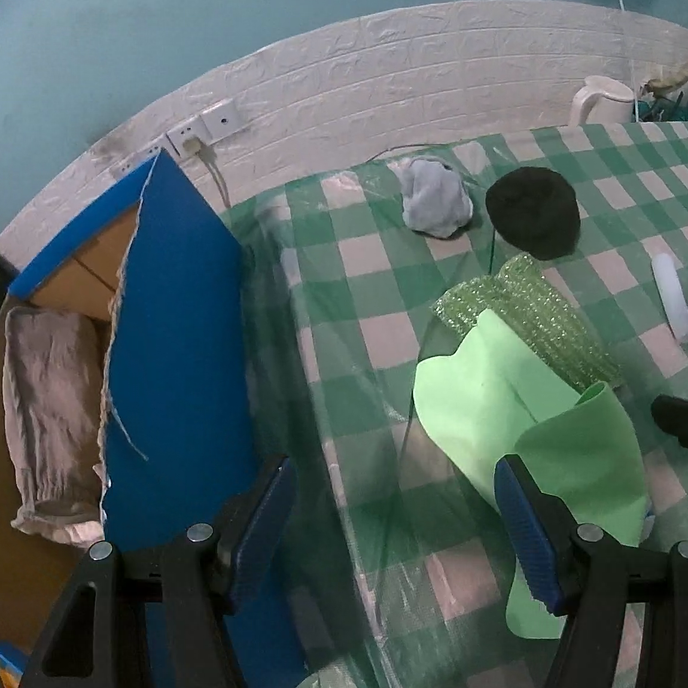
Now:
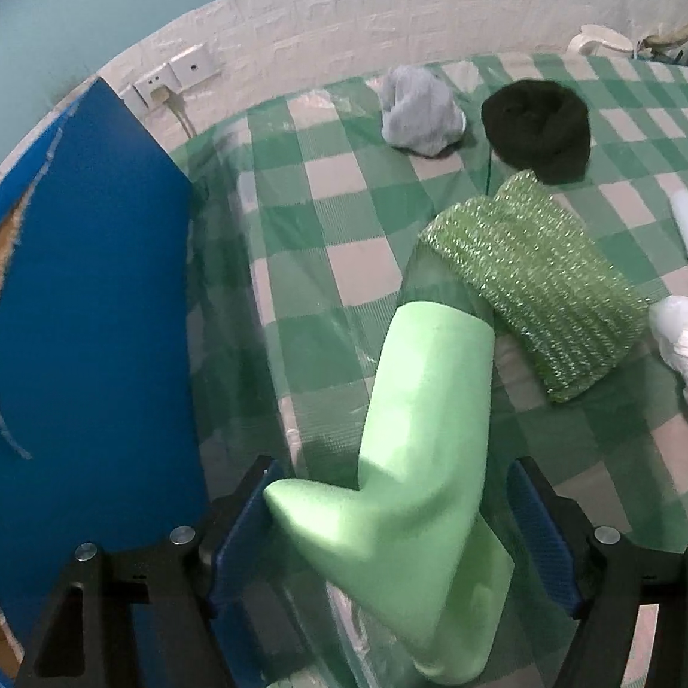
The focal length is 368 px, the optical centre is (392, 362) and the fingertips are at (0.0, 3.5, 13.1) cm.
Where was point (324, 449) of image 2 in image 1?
[359, 481]
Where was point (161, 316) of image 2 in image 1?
[223, 370]
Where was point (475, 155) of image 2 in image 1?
[481, 236]
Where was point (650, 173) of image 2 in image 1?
[636, 239]
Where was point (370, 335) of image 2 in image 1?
[394, 393]
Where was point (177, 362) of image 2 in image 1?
[238, 408]
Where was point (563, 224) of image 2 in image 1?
[550, 300]
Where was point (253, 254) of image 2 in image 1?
[299, 323]
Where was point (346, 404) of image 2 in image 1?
[376, 446]
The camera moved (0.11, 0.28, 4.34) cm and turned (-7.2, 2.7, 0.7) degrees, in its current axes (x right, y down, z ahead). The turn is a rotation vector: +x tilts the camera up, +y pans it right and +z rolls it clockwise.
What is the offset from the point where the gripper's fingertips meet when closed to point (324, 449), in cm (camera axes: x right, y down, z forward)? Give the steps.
Same point in image 1: (359, 481)
Lens distortion: small
With the camera's turn undone = (359, 481) rotated by (7.2, -2.7, -0.7) degrees = (344, 433)
Disparity in x = 344 - 324 = 20 px
Pixels from centre = 344 - 392 = -48 px
Depth = (focal length * move right - pixels from centre * move ahead) / disparity = (368 * 0.11 - (-48) * 4.34) / 20 = (40.48 - (-208.32)) / 20 = 248.8 / 20 = 12.4 cm
Right of the camera = (x - centre x) * depth / focal length = (324 - 392) * 12.4 / 368 = -2.3 cm
Down from the camera = (y - centre y) * depth / focal length = (449 - 362) * 12.4 / 368 = 2.9 cm
Offset = (right, down, depth) - fingertips = (-2.3, 2.9, 12.4) - (0.0, 3.5, 13.1) = (-2.3, -0.6, -0.7) cm
Between the fingers? maybe
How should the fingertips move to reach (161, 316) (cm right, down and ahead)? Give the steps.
Same point in image 1: (223, 370)
Lens distortion: too large to triangulate
Depth ≈ 14.6 cm
Right of the camera ≈ -10.8 cm
Down from the camera ≈ -2.2 cm
Offset = (right, down, depth) - fingertips = (-10.8, -2.2, 14.6) - (0.0, 3.5, 13.1) = (-10.8, -5.7, 1.5) cm
Between the fingers? no
